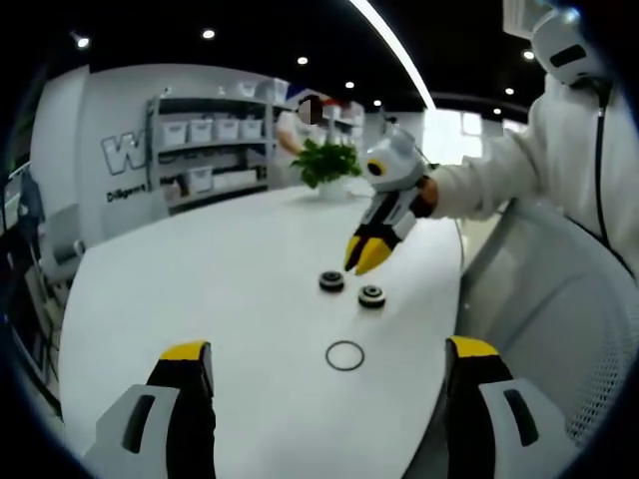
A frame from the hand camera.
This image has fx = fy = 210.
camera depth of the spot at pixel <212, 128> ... 185.3 cm.
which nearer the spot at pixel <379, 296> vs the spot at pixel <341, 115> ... The spot at pixel <379, 296>.
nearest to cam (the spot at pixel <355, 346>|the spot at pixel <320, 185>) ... The spot at pixel <355, 346>.
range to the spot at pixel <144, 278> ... 34.4 cm.
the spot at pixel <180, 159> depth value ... 202.4 cm.
